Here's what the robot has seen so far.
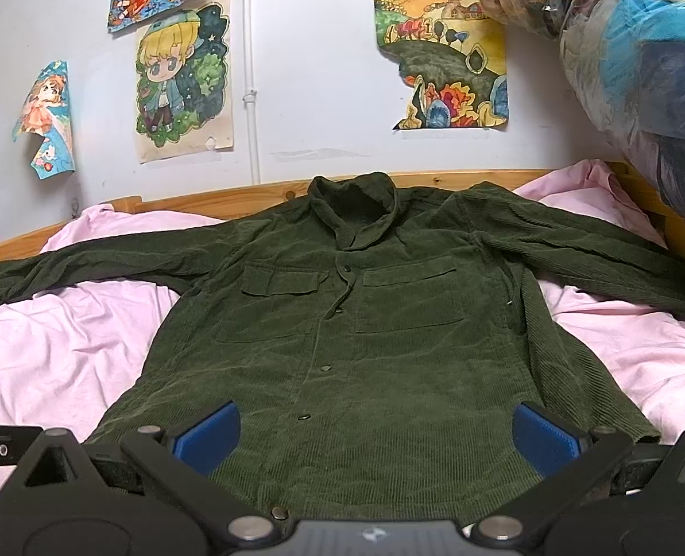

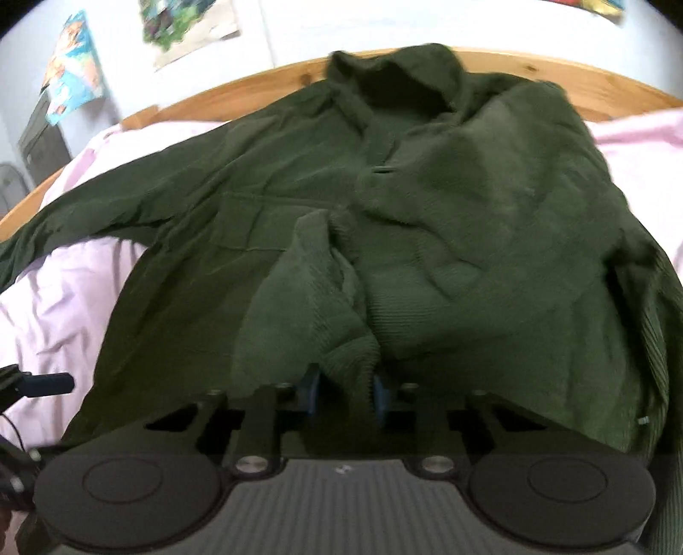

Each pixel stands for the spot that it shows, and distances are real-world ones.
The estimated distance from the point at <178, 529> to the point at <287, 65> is 55.0 cm.
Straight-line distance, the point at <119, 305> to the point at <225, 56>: 46.7 cm.
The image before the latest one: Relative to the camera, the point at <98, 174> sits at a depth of 95.7 cm.
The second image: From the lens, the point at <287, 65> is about 40.0 cm away.
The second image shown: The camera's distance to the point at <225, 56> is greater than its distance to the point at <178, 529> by 38.7 cm.
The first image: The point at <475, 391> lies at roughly 39.6 cm from the camera.
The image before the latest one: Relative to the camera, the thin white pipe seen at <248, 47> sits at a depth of 82.4 cm.
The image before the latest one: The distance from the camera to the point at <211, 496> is 6.2 cm.
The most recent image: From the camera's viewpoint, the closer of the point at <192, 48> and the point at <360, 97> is the point at <360, 97>.
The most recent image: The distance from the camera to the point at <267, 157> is 36.2 cm.
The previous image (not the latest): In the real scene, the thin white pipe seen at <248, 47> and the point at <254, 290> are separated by 55.4 cm, point to point.
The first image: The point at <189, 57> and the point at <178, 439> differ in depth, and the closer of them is the point at <178, 439>.
